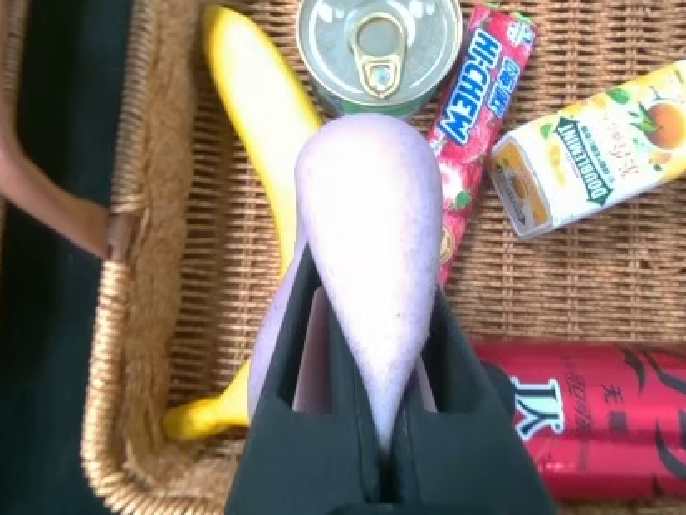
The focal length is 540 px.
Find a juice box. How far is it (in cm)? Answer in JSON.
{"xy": [613, 145], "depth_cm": 20.2}
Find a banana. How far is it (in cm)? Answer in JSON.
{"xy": [246, 112], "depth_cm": 20.6}
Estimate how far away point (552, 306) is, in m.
0.240
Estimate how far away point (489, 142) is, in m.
0.225
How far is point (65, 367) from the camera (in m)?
0.245
